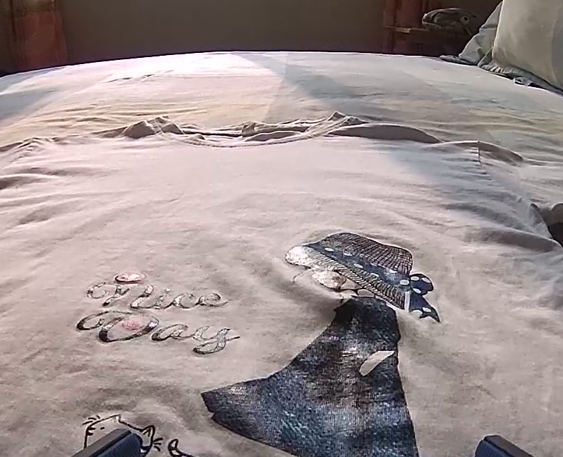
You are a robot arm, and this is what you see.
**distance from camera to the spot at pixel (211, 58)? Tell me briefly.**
In camera coordinates, the spot at pixel (211, 58) has a depth of 128.7 cm.

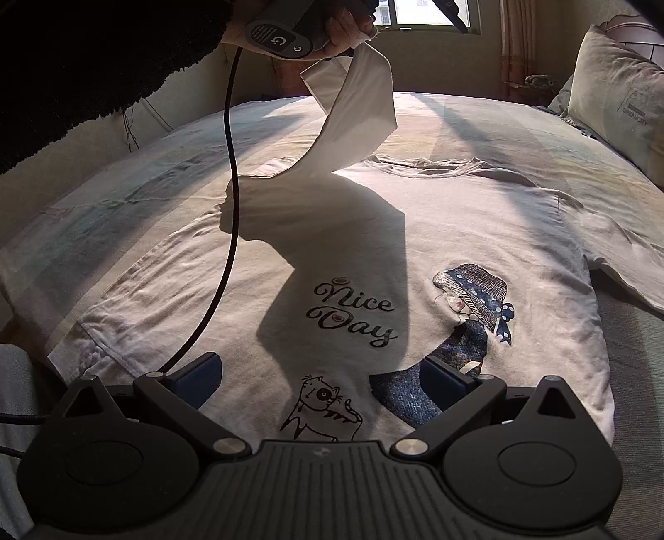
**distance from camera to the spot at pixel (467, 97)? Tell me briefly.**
In camera coordinates, the spot at pixel (467, 97) has a depth of 115.2 cm.

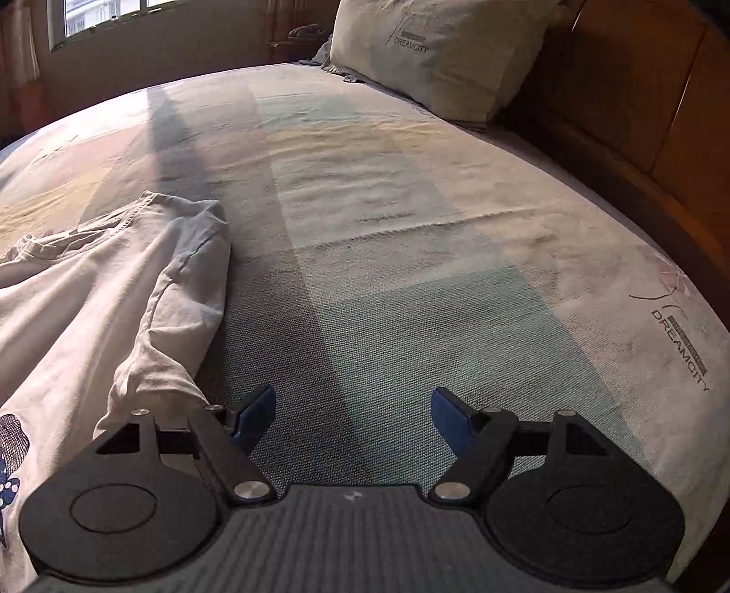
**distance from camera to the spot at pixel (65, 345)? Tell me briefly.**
In camera coordinates, the spot at pixel (65, 345) has a depth of 17.6 cm.

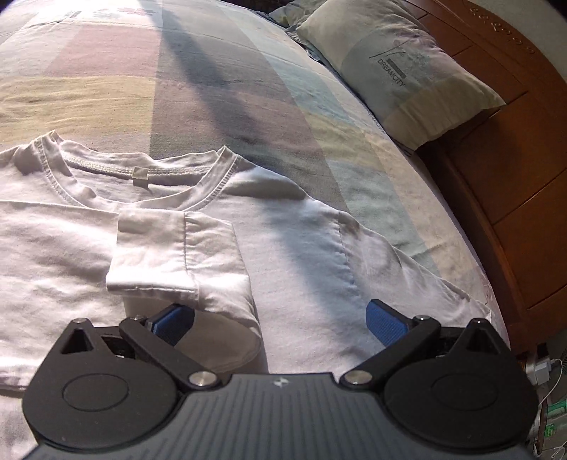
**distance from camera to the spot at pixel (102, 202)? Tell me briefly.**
In camera coordinates, the spot at pixel (102, 202) has a depth of 17.1 cm.

